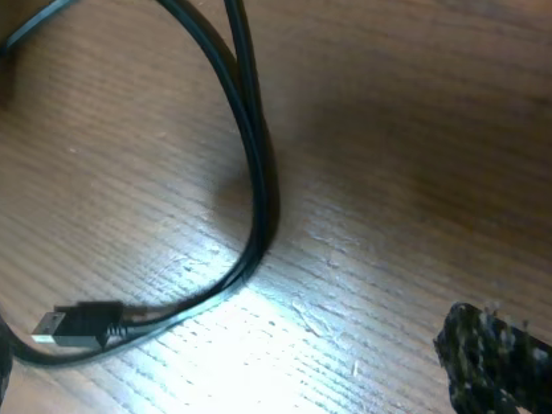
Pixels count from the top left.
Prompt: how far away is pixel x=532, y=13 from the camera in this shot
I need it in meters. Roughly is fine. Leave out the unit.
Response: 0.13

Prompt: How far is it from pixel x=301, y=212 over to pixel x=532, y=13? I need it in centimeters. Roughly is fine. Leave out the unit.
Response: 8

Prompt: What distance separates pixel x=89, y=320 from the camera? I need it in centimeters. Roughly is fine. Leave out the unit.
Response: 16

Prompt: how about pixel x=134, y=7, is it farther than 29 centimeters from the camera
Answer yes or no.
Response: no

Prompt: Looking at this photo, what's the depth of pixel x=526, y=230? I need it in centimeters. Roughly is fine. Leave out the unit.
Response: 13

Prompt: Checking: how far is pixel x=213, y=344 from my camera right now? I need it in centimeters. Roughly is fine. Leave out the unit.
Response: 15

